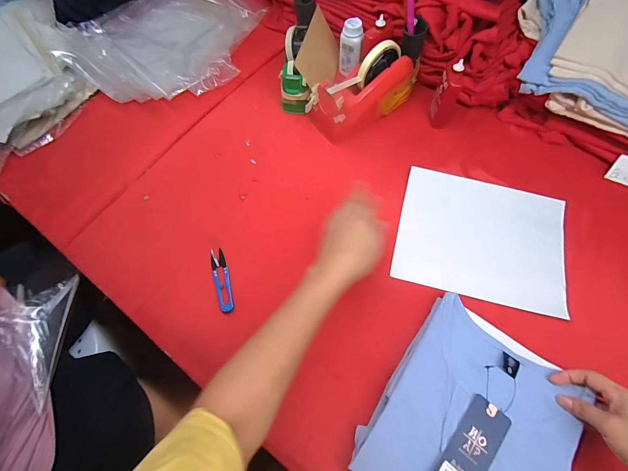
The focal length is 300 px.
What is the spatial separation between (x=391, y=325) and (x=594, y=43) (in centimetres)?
49.7

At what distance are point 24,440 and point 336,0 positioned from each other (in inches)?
36.22

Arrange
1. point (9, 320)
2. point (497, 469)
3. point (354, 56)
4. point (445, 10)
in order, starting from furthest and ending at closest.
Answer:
point (354, 56)
point (445, 10)
point (9, 320)
point (497, 469)

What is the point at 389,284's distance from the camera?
0.46 meters

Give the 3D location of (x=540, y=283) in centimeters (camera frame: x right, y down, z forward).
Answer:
(34.3, 7.3, 45.6)

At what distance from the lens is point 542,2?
477mm

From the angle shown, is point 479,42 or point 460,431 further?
point 479,42

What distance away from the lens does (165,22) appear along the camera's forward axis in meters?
0.72

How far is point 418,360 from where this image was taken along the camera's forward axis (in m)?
0.39

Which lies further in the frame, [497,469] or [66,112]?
[66,112]

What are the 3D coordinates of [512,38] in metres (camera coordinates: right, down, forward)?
(0.324, -0.323, 0.493)

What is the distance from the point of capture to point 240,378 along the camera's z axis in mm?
301

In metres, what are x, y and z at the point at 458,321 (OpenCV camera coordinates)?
(0.197, 0.118, 0.412)

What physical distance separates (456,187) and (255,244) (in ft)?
1.15

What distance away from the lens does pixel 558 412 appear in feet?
1.21

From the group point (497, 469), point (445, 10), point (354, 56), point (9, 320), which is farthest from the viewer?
point (354, 56)

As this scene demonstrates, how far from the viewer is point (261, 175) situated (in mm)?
539

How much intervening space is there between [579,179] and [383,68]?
0.38m

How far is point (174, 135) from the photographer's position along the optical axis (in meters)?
0.59

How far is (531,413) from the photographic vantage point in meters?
0.37

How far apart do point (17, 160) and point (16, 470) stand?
50.7 centimetres

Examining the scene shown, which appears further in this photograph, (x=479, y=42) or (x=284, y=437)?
(x=479, y=42)

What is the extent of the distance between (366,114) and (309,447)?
0.52 m
